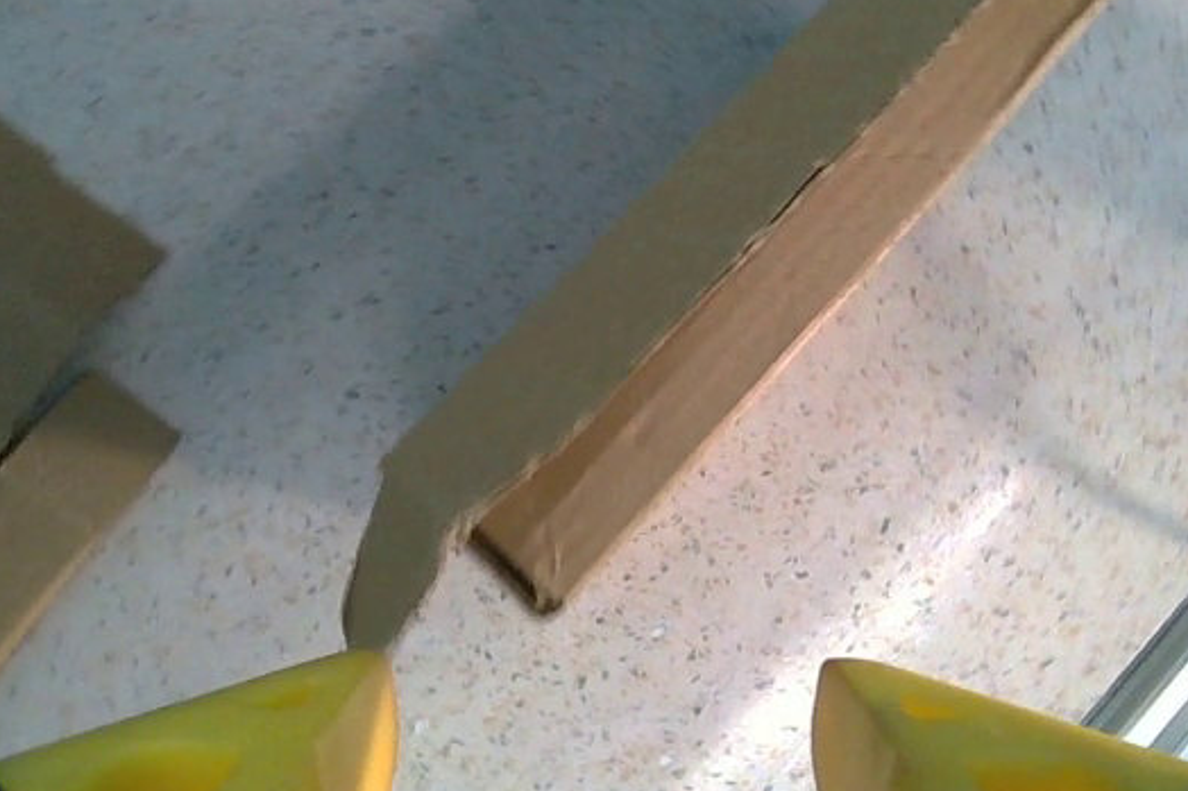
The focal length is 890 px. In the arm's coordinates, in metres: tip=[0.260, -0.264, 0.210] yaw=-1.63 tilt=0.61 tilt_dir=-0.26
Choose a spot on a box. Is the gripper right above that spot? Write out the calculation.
Box: pixel (5, 458)
Spot straight below the gripper: (554, 615)
Offset right in the image ≈ -0.157 m
Offset up in the image ≈ 0.031 m
Image right, in the arm's axes = (cos(yaw), sin(yaw)) = (cos(-1.63), sin(-1.63)) = (-0.059, -0.998)
Image up, in the arm's axes = (-sin(yaw), cos(yaw)) = (0.998, -0.059)
Move = offset right × image right + offset up × image up = -0.157 × (-0.059, -0.998) + 0.031 × (0.998, -0.059) = (0.040, 0.155) m
Target = tip + move = (0.260, -0.264) + (0.040, 0.155) = (0.300, -0.109) m
Length of the move = √(0.040² + 0.155²) = 0.160 m
Lined up (within 0.02 m)? 0.160 ≥ 0.02, so no
